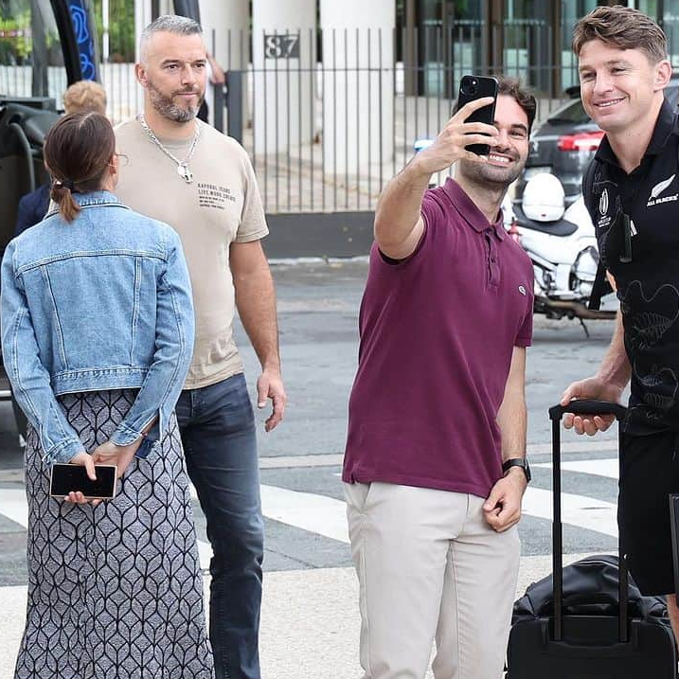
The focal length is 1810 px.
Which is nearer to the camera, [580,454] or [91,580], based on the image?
[91,580]

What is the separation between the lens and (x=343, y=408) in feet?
37.3

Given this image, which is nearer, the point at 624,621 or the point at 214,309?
the point at 624,621

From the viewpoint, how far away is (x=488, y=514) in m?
4.07

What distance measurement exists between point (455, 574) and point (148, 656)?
97 centimetres

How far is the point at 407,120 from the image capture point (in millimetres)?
26697

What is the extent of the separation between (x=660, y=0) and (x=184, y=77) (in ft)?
83.8

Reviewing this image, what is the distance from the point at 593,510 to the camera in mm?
8441

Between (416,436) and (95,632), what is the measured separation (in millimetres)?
1147

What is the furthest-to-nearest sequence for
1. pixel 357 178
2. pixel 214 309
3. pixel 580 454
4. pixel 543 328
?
pixel 357 178 > pixel 543 328 > pixel 580 454 > pixel 214 309

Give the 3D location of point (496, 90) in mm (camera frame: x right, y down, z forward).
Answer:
(339, -537, 3921)

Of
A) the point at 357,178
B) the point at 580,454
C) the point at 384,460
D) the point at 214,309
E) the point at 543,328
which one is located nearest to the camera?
the point at 384,460

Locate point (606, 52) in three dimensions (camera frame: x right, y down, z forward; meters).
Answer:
(0.62, -0.66, 4.21)

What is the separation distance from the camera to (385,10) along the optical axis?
74.5 ft

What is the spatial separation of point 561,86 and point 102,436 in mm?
23377

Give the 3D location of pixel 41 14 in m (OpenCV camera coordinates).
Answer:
(-1.87, -2.03, 11.39)

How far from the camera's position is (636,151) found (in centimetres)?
427

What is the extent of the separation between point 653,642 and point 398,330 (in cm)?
101

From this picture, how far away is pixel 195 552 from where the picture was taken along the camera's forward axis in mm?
4822

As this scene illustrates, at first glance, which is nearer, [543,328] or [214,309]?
[214,309]

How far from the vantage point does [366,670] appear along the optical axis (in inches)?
160

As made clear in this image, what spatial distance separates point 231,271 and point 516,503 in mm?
1534

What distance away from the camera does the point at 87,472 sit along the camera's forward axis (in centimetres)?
455
